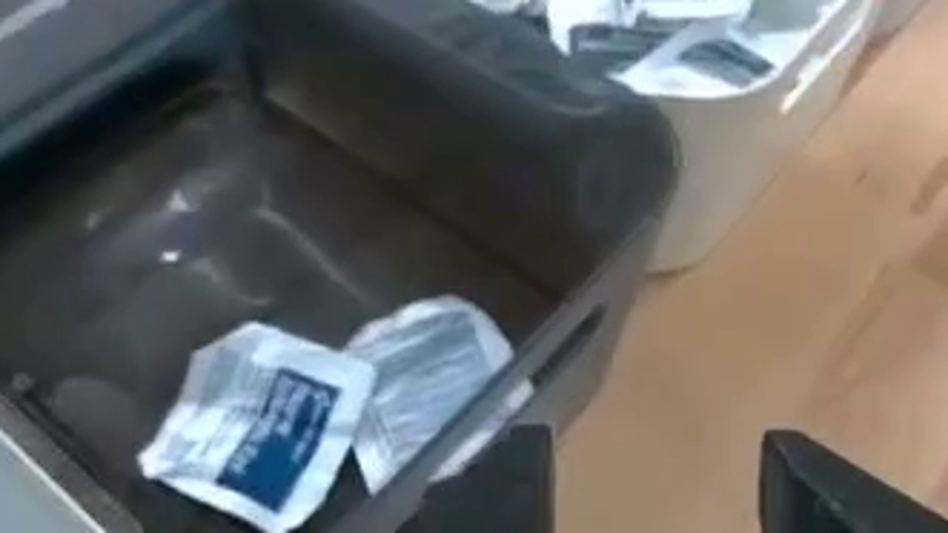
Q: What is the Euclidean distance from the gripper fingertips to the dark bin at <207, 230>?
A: about 8.9 inches
